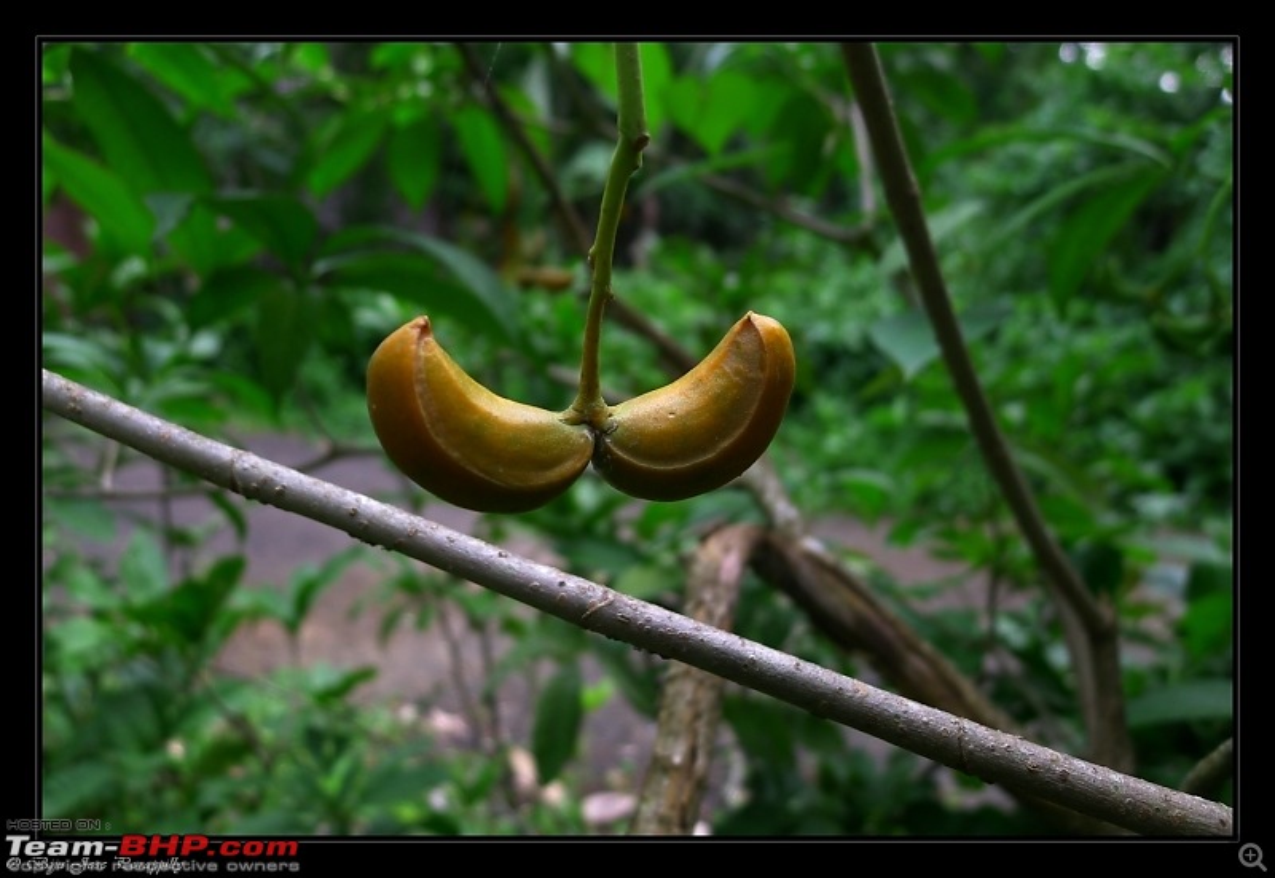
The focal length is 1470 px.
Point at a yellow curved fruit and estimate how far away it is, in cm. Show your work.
Pixel: (467, 429)
Edges: (368, 368), (564, 489)
Size in pixels = sqrt((564 - 368)**2 + (489 - 368)**2) = 230 px
Real size ~ 3.8 cm
Depth = focal length * real size / size in pixels = 1470 * 3.8 / 230 = 24.3 cm
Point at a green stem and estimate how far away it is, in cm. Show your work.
Pixel: (609, 228)
Edges: (584, 423), (635, 43)
Size in pixels = sqrt((635 - 584)**2 + (423 - 43)**2) = 383 px
Real size ~ 6.2 cm
Depth = focal length * real size / size in pixels = 1470 * 6.2 / 383 = 23.8 cm
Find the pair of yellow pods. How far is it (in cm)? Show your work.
Pixel: (557, 443)
Edges: (378, 434), (783, 415)
Size in pixels = sqrt((783 - 378)**2 + (434 - 415)**2) = 405 px
Real size ~ 6.7 cm
Depth = focal length * real size / size in pixels = 1470 * 6.7 / 405 = 24.3 cm
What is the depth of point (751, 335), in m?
0.243
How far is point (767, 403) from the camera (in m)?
0.242
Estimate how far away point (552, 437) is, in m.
0.247
